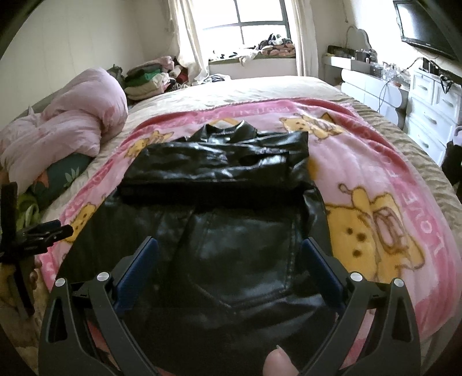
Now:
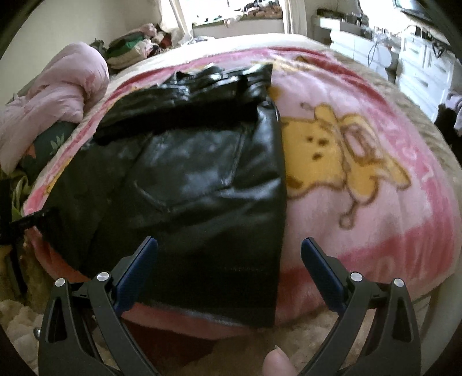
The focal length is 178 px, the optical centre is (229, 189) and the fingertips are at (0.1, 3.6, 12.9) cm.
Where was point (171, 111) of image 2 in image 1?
[213, 188]
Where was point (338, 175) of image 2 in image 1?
[373, 271]
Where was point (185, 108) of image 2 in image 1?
[230, 188]
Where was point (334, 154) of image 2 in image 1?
[371, 252]
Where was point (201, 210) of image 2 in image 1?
[268, 314]
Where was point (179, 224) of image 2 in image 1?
[248, 325]
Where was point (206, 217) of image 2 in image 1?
[273, 321]
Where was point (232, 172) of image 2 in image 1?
[289, 275]
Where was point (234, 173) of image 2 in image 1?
[292, 276]
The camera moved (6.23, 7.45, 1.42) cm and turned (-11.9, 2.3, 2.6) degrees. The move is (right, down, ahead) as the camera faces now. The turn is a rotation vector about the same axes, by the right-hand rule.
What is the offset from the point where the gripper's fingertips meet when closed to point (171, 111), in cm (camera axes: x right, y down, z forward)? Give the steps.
In image 1: (213, 188)
Lens distortion: too large to triangulate
Estimated depth ≈ 28.4 cm
Right of the camera ≈ -10.5 cm
Down from the camera ≈ -14.0 cm
From the fingertips = (right, down, depth) − fingertips = (-10.5, -14.0, 28.4) − (0.1, 3.6, 12.9) = (-10.6, -17.6, 15.5) cm
Between the fingers? no
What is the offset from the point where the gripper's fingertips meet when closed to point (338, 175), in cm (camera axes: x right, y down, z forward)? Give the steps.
In image 1: (373, 271)
Lens distortion: too large to triangulate
Estimated depth ≈ 16.1 cm
Right of the camera ≈ 11.4 cm
Down from the camera ≈ -1.5 cm
From the fingertips = (right, down, depth) − fingertips = (11.4, -1.5, 16.1) − (0.1, 3.6, 12.9) = (11.3, -5.1, 3.2) cm
Between the fingers? no
